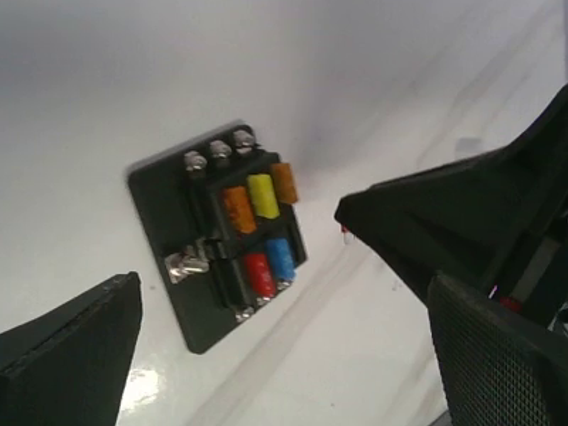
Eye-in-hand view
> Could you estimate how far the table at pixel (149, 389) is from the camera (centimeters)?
about 22.5 centimeters
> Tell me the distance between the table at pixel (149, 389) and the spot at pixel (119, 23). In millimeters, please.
about 144 millimeters
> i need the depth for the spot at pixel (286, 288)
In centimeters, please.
about 28.6 centimeters
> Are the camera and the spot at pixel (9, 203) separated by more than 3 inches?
yes
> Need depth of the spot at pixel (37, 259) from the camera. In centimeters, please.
about 18.9 centimeters
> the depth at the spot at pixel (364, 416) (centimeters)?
about 34.2 centimeters
